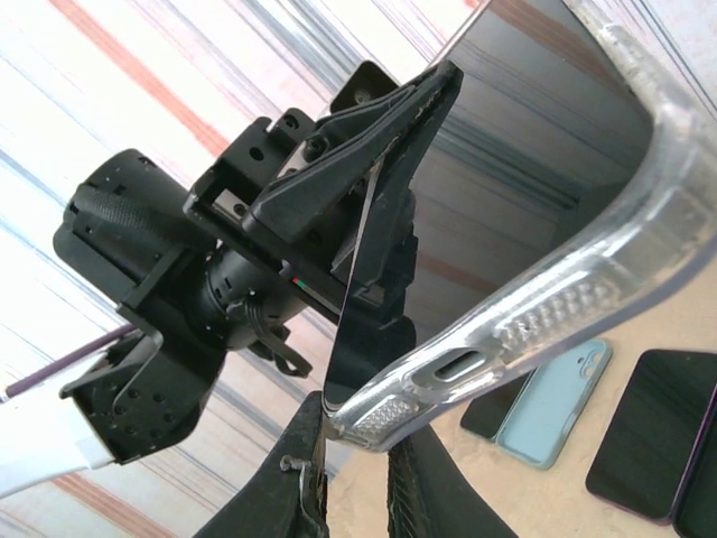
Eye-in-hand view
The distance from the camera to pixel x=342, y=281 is 6.7 in.
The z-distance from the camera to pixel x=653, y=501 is 12.8 in.
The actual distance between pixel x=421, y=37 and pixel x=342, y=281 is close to 23.0 in.
